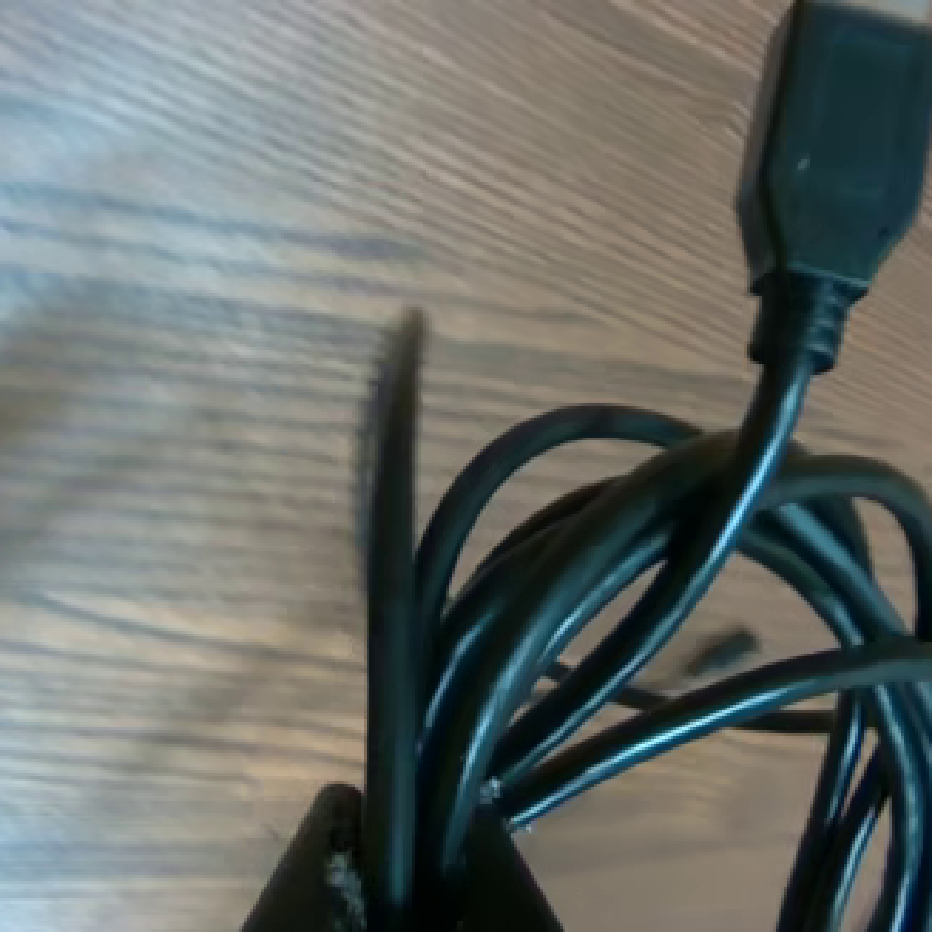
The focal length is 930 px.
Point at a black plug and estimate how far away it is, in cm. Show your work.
Pixel: (842, 123)
Edge pixels: (746, 164), (919, 195)
Size in pixels = √((919 − 746)² + (195 − 164)²) = 176 px
Real size ≈ 1.9 cm
Depth = focal length × real size ÷ size in pixels = 930 × 1.9 ÷ 176 = 10.0 cm
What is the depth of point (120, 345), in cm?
24.2
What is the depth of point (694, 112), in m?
0.321
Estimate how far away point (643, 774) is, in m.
0.377
